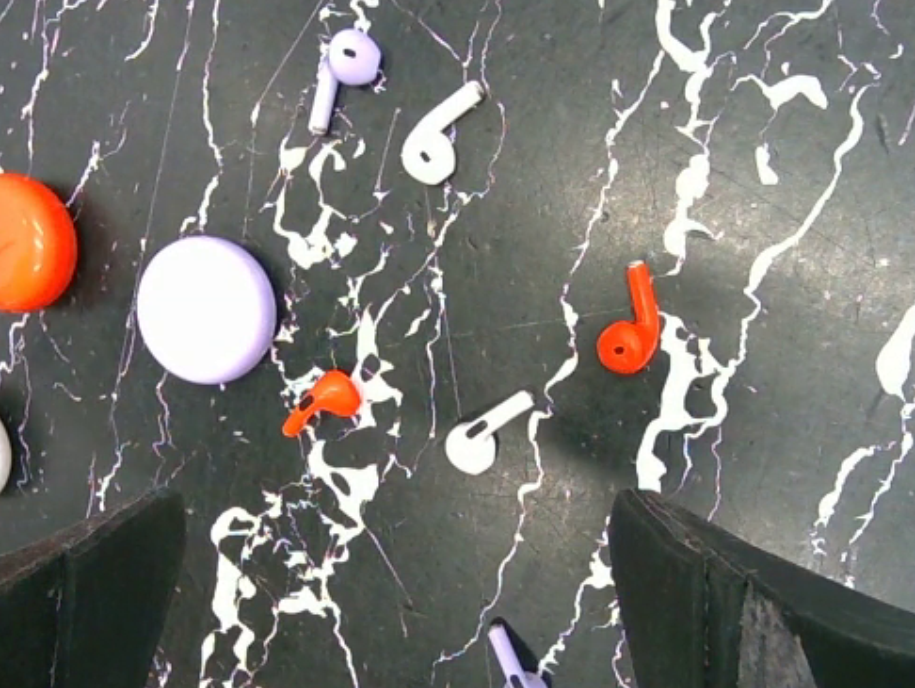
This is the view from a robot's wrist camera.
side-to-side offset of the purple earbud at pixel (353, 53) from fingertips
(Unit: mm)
15 millimetres to the left
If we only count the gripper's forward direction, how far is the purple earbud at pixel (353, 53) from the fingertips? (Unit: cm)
approx. 14.7 centimetres
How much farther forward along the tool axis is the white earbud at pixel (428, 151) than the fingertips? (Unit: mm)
approx. 124 millimetres
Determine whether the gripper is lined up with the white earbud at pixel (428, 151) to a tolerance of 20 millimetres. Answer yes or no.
yes
